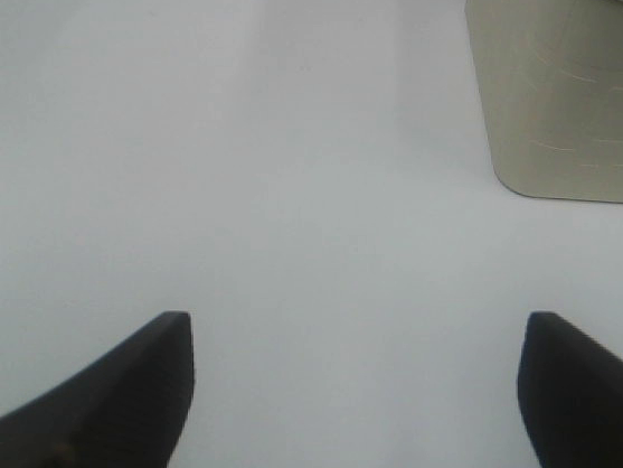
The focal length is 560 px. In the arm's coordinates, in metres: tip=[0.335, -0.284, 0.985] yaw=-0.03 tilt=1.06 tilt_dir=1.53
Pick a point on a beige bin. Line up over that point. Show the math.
Beige bin: pixel (595, 48)
Going straight down, the gripper lands: below the picture
Gap right in the picture ≈ 0.144 m
Gap up in the picture ≈ 0.226 m
Picture right, in the arm's axes = (cos(yaw), sin(yaw)) = (cos(-0.03), sin(-0.03)) = (1.000, -0.030)
Picture up, in the arm's axes = (-sin(yaw), cos(yaw)) = (0.030, 1.000)
Move = gap right * picture right + gap up * picture up = 0.144 * (1.000, -0.030) + 0.226 * (0.030, 1.000) = (0.151, 0.222) m
New position = tip + move = (0.335, -0.284) + (0.151, 0.222) = (0.486, -0.062) m
Distance to move = sqrt(0.151^2 + 0.222^2) = 0.268 m
Already lined up (within 0.02 m)? 0.268 >= 0.02, so no
